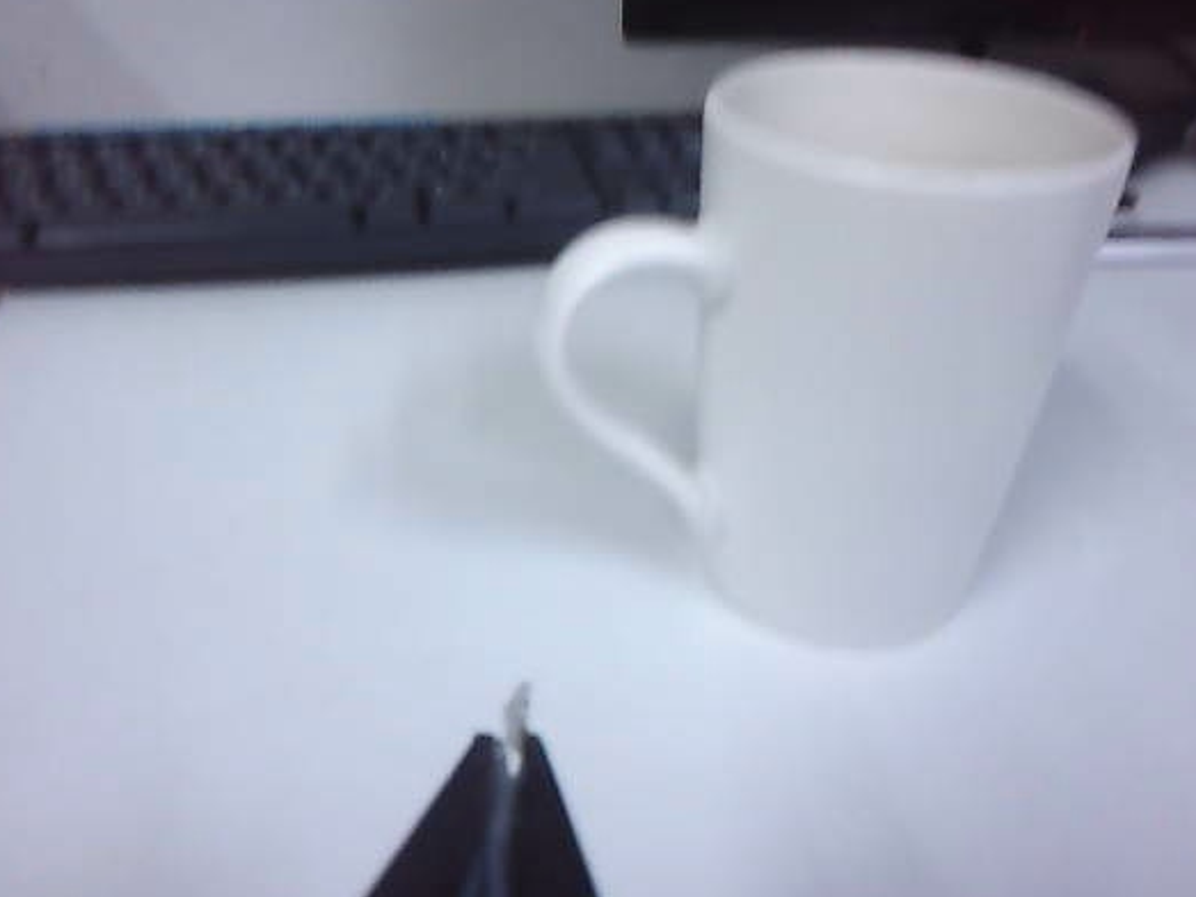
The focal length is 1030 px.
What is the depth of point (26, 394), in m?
0.327
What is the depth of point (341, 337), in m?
0.365
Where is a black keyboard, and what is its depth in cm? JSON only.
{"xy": [328, 197], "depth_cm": 41.6}
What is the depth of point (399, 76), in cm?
59.1
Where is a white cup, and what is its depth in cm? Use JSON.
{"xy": [892, 243], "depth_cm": 18.8}
